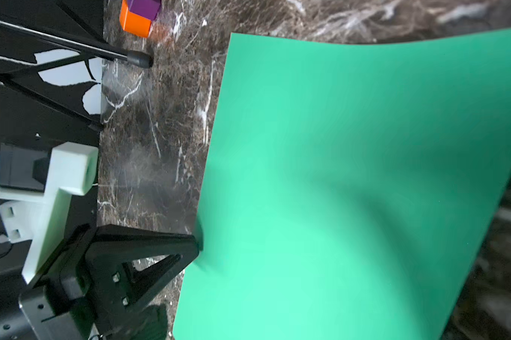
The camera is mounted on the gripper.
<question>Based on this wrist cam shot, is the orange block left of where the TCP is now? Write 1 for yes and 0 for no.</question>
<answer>1</answer>
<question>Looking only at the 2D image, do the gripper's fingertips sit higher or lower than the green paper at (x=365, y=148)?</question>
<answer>lower</answer>
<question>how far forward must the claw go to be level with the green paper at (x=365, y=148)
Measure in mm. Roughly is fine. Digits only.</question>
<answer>53</answer>
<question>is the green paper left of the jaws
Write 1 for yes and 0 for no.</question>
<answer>0</answer>
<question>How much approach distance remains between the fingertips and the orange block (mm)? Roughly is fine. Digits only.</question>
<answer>303</answer>
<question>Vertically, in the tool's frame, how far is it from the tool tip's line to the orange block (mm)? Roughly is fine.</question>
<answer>up 101</answer>
